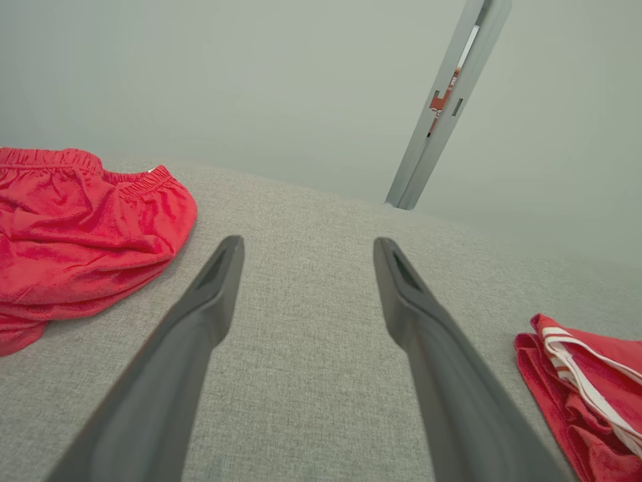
Is the point at 114,244 farther from the camera than the point at 498,434? True or false? true
Estimate the real-world distance between the point at 394,117 and the point at 257,44. No need to be exact. 31 cm
I want the one farther from the camera, the point at 271,424 or the point at 257,44. the point at 257,44
Can you tell how far the point at 564,87 is from the camera? No need to be exact. 64 cm
